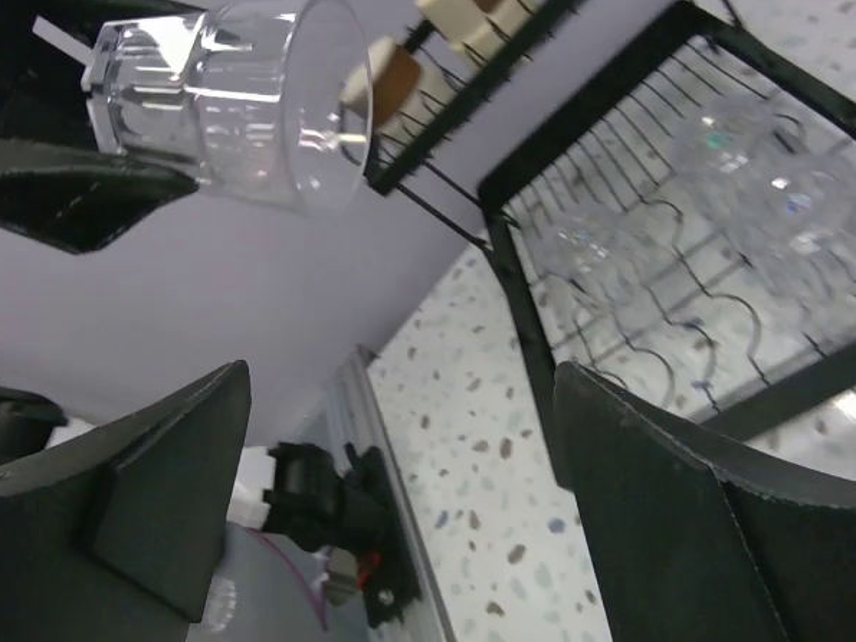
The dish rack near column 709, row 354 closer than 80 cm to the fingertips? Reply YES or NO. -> YES.
